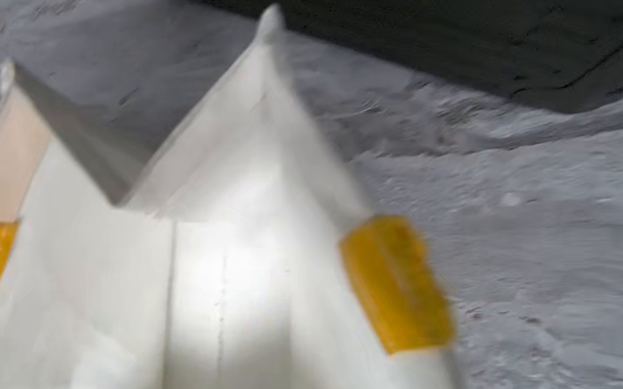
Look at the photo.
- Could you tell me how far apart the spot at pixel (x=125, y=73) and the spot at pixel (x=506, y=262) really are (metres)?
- 0.349 m.
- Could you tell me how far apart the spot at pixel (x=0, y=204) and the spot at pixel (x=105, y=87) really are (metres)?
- 0.273 m.
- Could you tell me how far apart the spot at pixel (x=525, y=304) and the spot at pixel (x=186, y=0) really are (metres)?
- 0.346 m.
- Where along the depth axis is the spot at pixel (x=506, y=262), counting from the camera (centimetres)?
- 38.1 cm.
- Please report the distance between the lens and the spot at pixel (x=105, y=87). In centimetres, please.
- 39.8 cm.
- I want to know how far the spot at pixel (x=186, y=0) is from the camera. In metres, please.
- 0.384 m.
